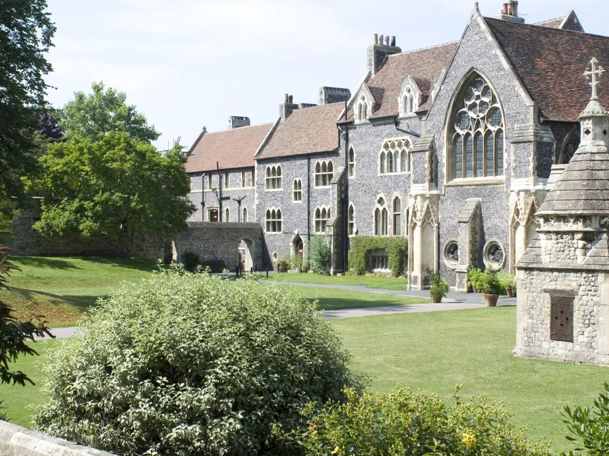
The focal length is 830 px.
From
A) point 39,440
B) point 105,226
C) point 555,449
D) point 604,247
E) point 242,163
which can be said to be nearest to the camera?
point 39,440

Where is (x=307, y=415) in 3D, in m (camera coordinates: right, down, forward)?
(0.03, 1.85, 8.16)

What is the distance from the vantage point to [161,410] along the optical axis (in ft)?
26.9

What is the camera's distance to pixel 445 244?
38987 millimetres

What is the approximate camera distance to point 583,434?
564 cm

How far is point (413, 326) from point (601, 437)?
18.1 m

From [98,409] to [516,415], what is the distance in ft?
19.6

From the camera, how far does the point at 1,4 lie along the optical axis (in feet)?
89.0

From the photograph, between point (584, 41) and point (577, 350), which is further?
point (584, 41)

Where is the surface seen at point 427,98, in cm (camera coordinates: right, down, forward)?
(649, -685, 4357)

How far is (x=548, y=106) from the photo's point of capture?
34877mm

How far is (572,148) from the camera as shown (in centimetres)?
3527

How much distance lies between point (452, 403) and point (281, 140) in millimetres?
46352

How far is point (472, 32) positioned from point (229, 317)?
31236mm

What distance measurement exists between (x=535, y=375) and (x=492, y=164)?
22480 mm

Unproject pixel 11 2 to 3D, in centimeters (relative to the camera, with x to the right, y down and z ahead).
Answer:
(-944, -728, 2725)

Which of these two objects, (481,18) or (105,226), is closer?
(481,18)

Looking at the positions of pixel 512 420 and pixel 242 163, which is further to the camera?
pixel 242 163

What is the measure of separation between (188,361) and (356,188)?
40.7 metres

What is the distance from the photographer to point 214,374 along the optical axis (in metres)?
8.22

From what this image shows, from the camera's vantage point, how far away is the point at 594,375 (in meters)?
15.3

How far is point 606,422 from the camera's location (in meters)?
5.73

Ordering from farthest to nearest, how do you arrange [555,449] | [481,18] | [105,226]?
[105,226] → [481,18] → [555,449]
